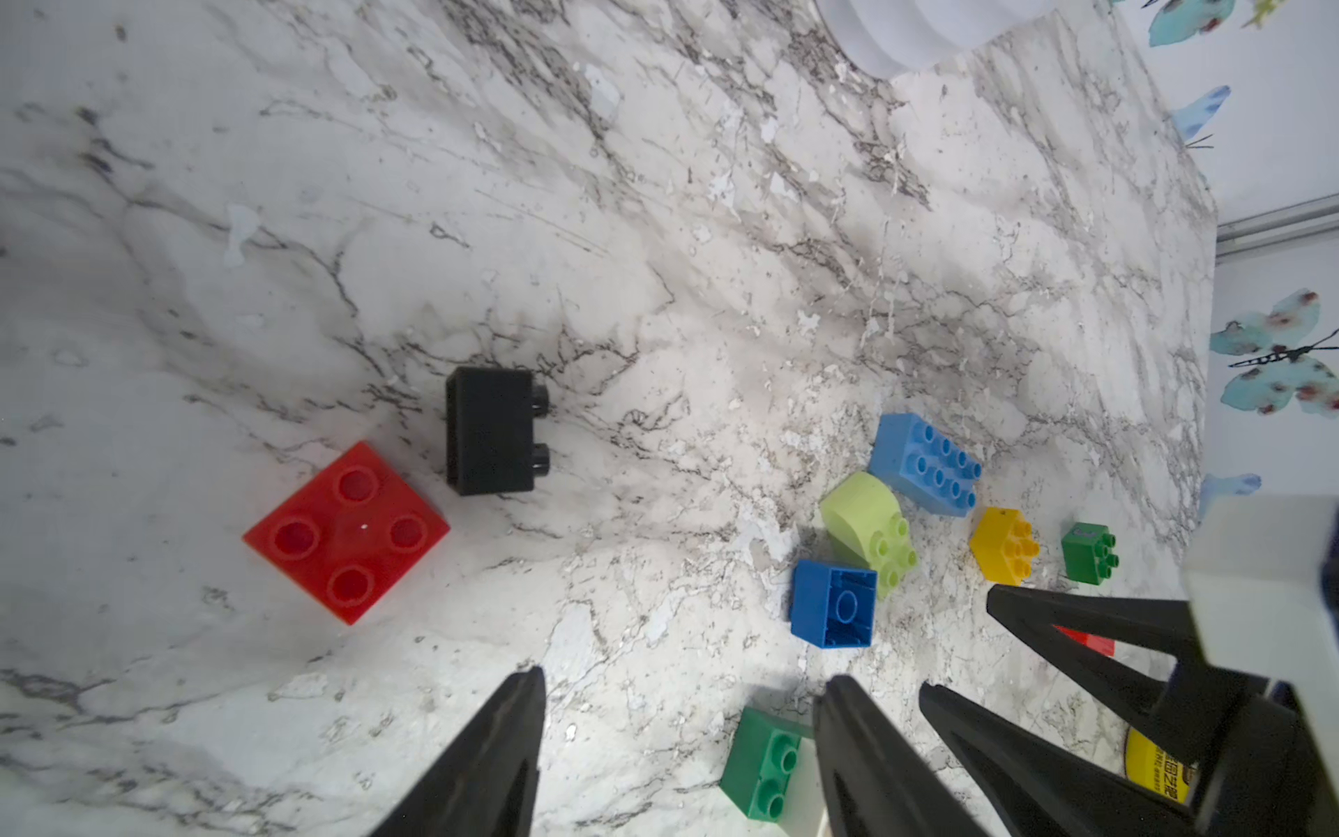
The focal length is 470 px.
Q: If a tracker's offset is estimated x minus true x (rightward positive), and it put the estimate on the small green brick at x=764, y=751 when the truth was the yellow brick at x=1006, y=547, is the offset positive or negative? Format: JSON
A: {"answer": "negative"}
Q: Trimming the picture strip by strip from its top, does the small green brick at x=764, y=751 survive longer than the yellow brick at x=1006, y=547? Format: JSON
A: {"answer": "yes"}
Q: Drag the yellow brick at x=1006, y=547 horizontally toward the nearest side edge of the frame. Which of its sides is at the back, right or left? Format: JSON
A: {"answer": "left"}
